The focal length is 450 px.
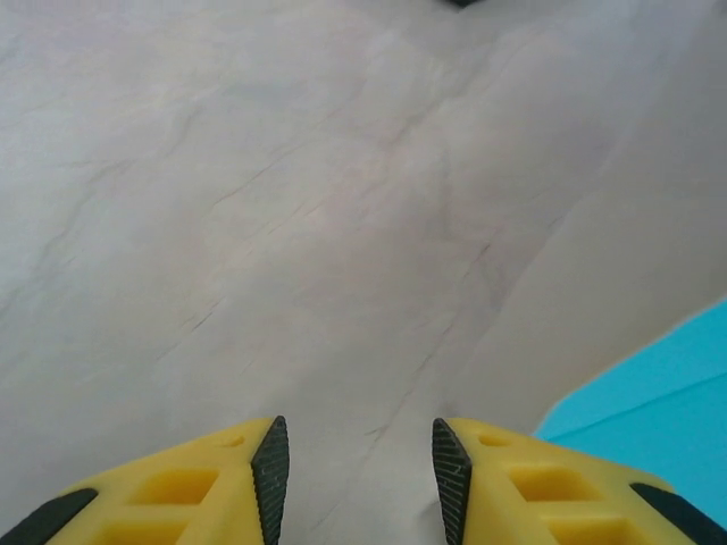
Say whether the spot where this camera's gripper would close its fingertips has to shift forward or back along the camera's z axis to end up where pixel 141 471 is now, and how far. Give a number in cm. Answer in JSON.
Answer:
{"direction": "back", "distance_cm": 2.6}

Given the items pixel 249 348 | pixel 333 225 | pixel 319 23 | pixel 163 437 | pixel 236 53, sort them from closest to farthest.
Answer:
pixel 163 437 → pixel 249 348 → pixel 333 225 → pixel 236 53 → pixel 319 23

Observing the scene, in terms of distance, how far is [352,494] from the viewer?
0.463ft

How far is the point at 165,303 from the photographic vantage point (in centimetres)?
17.7

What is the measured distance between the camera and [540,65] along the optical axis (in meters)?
0.30

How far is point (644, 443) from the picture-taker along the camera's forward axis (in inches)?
6.16

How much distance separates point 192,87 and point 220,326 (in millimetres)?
164

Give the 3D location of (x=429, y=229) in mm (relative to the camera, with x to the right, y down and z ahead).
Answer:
(34, -20, 208)

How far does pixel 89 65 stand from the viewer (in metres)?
0.27

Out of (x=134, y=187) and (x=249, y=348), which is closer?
(x=249, y=348)

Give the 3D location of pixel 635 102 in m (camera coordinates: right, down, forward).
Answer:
(0.178, -0.109, 0.281)

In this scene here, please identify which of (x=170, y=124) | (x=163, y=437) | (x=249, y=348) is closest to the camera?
(x=163, y=437)

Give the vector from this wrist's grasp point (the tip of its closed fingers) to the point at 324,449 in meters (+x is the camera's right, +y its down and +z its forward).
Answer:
(-0.012, 0.023, 0.056)

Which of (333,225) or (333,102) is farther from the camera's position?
(333,102)

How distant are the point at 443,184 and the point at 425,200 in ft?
0.05

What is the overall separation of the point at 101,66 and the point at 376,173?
7.34 inches

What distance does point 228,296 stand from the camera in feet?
0.59

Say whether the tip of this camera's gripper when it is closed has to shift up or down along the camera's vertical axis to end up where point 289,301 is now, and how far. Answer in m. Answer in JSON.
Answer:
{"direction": "up", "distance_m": 0.024}

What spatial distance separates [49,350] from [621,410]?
21.2 cm

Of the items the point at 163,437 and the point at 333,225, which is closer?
the point at 163,437

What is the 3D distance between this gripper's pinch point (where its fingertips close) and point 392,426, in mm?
65

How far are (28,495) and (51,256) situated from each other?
96mm

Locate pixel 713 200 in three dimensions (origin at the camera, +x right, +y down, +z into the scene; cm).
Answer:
(18.8, -3.9, 23.2)

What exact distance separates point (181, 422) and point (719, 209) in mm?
272

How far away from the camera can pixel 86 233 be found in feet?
0.64

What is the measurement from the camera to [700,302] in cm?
19.3

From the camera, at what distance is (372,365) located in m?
0.17
